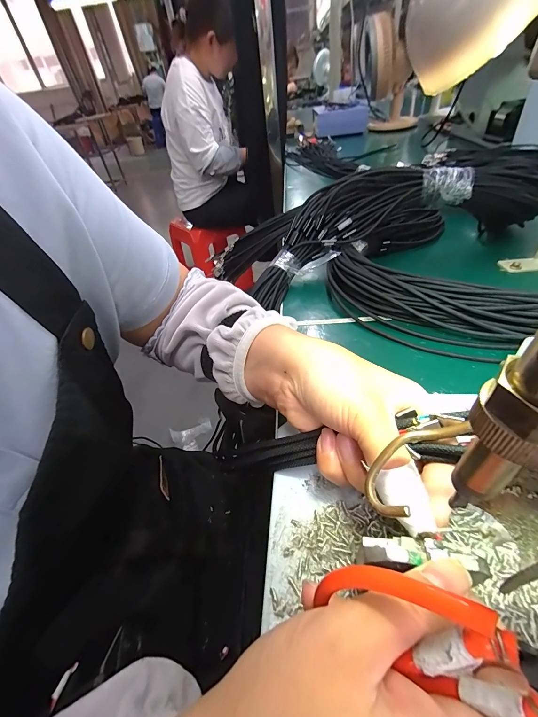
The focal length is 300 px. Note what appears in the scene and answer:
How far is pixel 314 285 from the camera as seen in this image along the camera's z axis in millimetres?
406

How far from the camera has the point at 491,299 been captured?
274mm

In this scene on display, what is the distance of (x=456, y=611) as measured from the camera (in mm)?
87

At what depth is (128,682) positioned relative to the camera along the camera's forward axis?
14.1 cm

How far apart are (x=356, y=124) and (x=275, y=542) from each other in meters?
1.458

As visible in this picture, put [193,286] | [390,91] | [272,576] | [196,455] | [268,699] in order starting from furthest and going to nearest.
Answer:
[390,91], [196,455], [193,286], [272,576], [268,699]

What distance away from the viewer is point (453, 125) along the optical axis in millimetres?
940

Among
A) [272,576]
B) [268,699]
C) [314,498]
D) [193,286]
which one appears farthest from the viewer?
[193,286]

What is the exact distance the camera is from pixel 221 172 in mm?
1230

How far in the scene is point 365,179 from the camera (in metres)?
0.374

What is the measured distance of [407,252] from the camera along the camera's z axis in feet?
1.422

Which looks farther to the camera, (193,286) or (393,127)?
(393,127)

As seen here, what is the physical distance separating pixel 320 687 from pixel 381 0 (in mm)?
2414

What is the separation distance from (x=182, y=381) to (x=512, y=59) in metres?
1.283

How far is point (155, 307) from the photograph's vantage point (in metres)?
0.264

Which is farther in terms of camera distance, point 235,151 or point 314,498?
point 235,151

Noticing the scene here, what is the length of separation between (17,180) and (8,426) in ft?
0.436

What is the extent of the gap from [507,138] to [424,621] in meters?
1.083

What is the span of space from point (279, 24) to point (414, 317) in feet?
3.051

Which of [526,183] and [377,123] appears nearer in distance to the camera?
[526,183]

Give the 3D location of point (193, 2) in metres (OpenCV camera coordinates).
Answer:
(-0.241, -1.135, 0.970)

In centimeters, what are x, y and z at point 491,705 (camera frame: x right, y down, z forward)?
(6.2, 9.7, 8.5)

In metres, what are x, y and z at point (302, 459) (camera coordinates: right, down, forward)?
(0.021, 0.063, 0.188)
